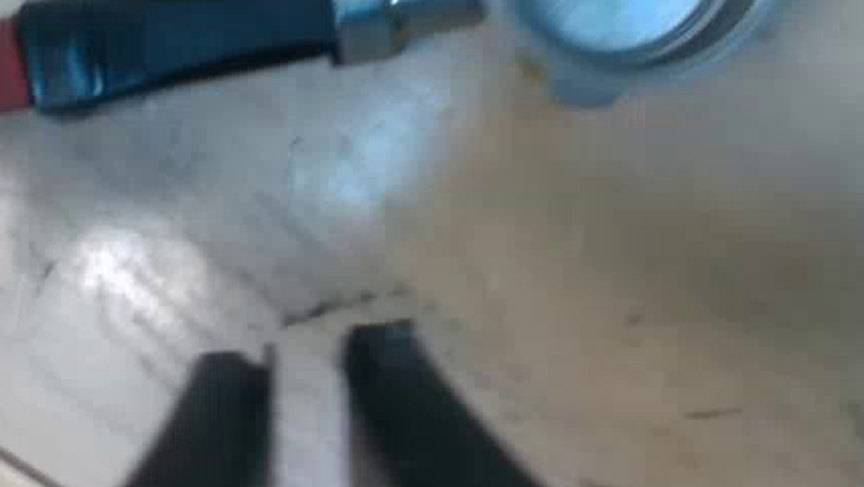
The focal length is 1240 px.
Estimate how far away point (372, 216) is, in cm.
29.2
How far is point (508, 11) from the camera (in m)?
0.246
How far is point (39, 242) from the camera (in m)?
0.306
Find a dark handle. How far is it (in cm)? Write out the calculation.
Location: (96, 47)
Edge pixels: (26, 59), (331, 15)
Apparent span = sqrt((331 - 26)^2 + (59 - 15)^2) = 308 px
Physical span ≈ 6.8 cm
Depth = focal length * physical span / apparent span = 1240 * 6.8 / 308 = 27.4 cm
